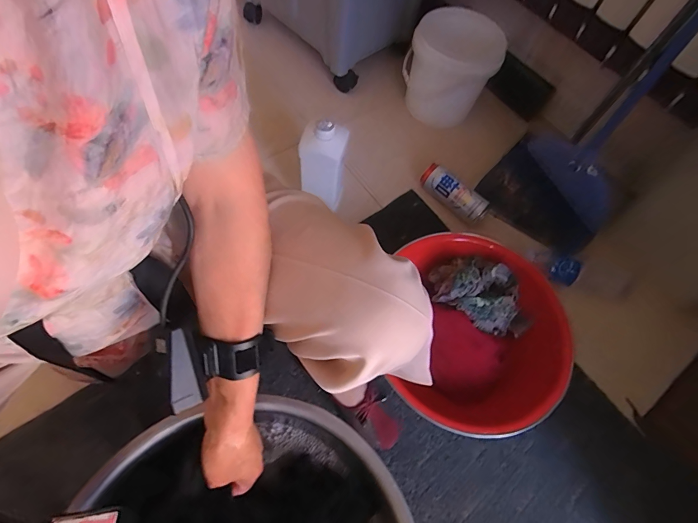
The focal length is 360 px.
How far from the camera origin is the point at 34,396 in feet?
2.027

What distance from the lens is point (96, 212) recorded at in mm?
185

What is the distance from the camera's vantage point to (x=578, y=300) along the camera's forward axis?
827 millimetres

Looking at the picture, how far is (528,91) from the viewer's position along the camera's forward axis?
3.371ft

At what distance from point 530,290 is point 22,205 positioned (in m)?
0.691

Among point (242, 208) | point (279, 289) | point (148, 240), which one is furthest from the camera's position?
point (279, 289)

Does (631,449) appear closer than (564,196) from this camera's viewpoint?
Yes

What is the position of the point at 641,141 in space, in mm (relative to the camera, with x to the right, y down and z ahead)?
(656, -270, 814)

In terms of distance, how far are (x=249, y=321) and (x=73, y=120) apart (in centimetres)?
19.4

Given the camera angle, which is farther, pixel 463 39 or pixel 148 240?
pixel 463 39

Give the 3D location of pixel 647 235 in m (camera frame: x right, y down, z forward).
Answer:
(0.744, -0.065, 0.907)

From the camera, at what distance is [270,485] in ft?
1.419

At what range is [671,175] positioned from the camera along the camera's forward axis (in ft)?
2.564

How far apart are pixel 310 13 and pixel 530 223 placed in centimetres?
74.4

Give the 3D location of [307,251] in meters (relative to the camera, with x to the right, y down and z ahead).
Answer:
(-0.034, -0.008, 0.294)

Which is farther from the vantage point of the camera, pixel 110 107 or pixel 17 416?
pixel 17 416

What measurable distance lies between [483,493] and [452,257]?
418 millimetres

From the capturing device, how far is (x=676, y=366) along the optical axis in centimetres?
73.2

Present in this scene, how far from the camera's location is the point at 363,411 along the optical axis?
60.8 centimetres

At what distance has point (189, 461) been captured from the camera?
39.6cm

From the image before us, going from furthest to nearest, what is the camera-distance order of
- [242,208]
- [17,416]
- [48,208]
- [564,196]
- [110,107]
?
[564,196]
[17,416]
[242,208]
[48,208]
[110,107]

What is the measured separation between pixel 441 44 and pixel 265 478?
2.972 ft

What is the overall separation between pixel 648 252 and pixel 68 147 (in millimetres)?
1174
